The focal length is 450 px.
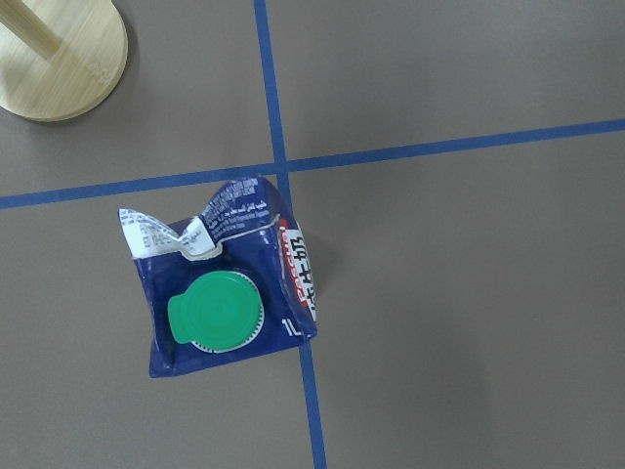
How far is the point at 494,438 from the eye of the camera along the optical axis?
36.8 centimetres

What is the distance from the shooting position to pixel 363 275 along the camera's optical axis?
0.376 m

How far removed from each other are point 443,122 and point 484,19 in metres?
0.100

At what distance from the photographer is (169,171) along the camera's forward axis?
380mm

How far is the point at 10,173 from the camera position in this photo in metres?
0.378

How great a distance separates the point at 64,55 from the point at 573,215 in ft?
1.456

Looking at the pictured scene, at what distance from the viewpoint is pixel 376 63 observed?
0.390m

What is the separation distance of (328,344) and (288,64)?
0.238m

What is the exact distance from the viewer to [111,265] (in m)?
0.374

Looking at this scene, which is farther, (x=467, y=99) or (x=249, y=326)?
(x=467, y=99)

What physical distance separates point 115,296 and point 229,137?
16.2cm

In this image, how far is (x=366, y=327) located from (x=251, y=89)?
22.3 centimetres

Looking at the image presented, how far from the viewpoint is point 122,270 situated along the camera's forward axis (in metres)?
0.374

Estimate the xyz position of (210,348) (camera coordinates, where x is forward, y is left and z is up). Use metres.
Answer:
(0.181, 0.041, -0.044)

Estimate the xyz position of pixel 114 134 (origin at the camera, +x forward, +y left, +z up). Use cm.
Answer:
(38.2, 16.7, 8.6)

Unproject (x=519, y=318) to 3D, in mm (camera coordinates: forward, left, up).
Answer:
(375, -170, -67)

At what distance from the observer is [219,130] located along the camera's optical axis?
38.3 cm

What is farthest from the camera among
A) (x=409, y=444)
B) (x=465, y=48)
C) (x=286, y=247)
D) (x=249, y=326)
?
(x=465, y=48)

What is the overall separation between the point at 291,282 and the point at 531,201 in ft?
0.861

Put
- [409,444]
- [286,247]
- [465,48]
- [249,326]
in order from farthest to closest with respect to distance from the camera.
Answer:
[465,48], [409,444], [286,247], [249,326]

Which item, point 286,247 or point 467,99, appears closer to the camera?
point 286,247

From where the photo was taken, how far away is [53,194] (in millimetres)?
376

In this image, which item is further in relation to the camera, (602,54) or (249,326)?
(602,54)
